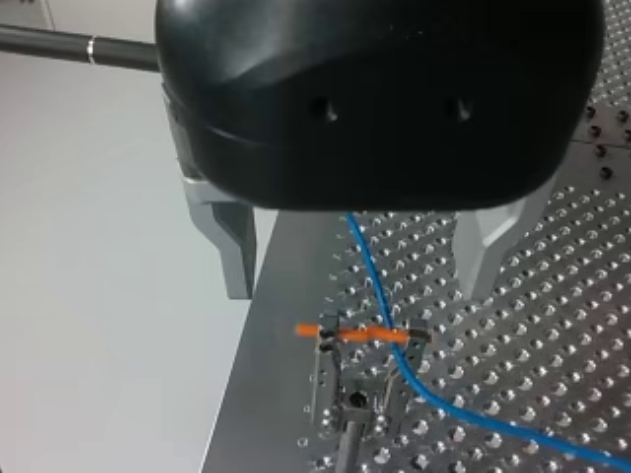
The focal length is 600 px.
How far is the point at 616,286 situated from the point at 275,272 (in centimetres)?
23.6

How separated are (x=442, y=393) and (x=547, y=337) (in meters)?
0.085

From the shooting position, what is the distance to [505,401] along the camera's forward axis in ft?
1.135

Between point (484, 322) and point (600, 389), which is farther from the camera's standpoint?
point (484, 322)

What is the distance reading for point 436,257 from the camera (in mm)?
424

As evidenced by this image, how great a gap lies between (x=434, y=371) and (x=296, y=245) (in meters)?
0.133

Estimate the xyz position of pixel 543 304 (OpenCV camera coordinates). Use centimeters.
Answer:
(15.1, 4.5, 39.8)

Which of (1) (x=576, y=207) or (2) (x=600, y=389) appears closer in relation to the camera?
(2) (x=600, y=389)

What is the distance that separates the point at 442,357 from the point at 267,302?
11.7cm

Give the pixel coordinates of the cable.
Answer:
[482,424]

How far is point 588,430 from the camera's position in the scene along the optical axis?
335 mm

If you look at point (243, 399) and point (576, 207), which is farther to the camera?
point (576, 207)

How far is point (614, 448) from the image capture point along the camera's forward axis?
0.329m

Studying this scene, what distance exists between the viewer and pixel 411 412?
0.338 m

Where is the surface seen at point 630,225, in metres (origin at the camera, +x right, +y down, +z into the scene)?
(0.238, -0.008, 0.457)

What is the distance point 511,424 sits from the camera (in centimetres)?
33.5

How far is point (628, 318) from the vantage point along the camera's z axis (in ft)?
1.291

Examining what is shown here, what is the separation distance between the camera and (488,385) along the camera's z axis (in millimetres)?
353
